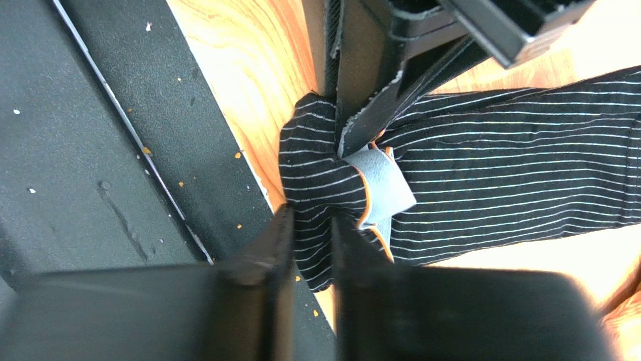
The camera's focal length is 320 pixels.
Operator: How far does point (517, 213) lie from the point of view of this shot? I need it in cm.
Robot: 18.3 centimetres
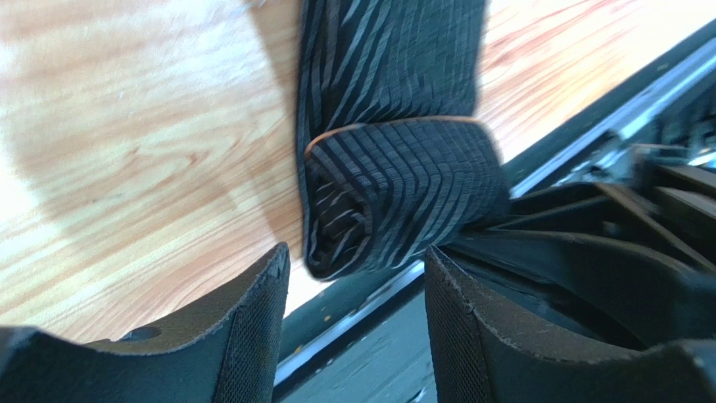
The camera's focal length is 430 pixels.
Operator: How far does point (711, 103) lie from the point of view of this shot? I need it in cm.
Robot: 36.9 centimetres
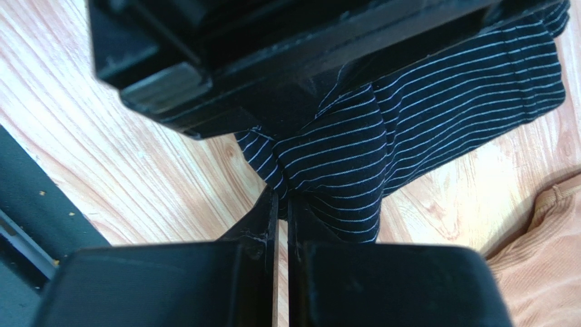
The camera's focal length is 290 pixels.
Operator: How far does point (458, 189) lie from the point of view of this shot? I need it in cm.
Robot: 18.1 centimetres
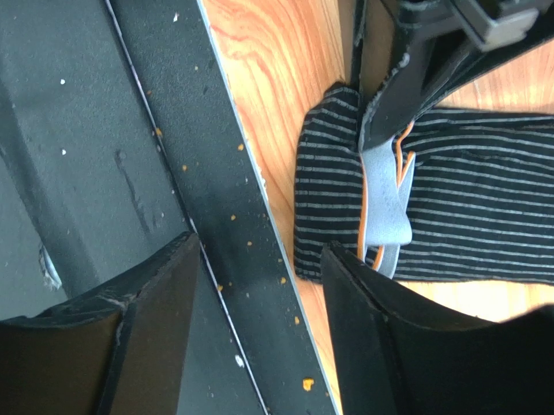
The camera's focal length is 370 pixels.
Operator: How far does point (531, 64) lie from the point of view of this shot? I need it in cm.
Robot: 19.3 centimetres
